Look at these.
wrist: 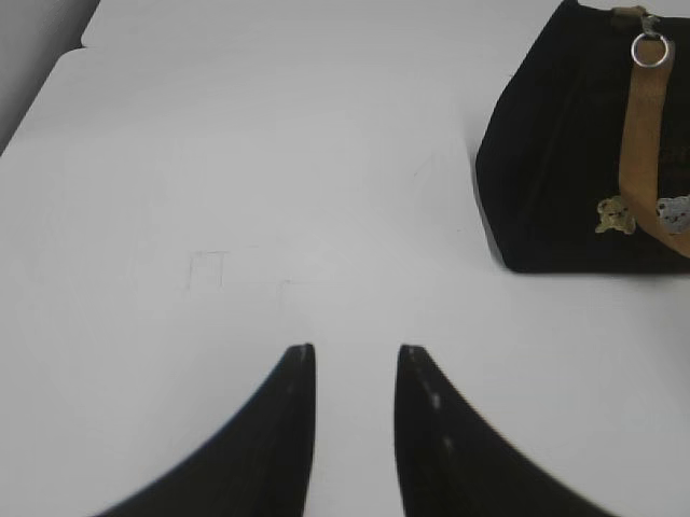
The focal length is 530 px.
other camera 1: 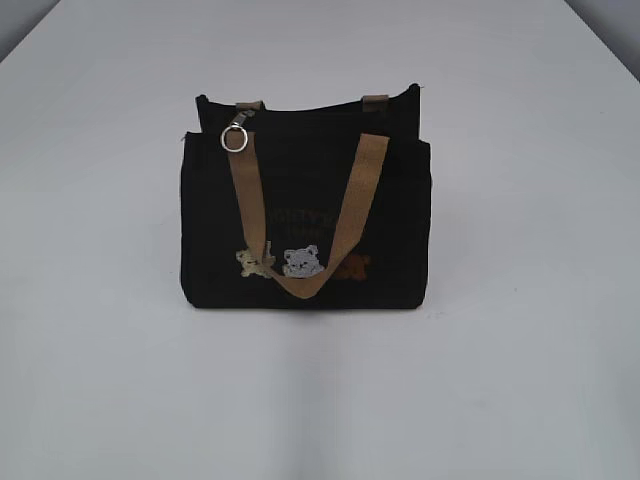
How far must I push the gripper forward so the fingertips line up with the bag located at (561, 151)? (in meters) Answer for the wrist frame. 0.30
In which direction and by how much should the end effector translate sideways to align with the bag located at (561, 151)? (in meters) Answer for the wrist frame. 0.16 to the right
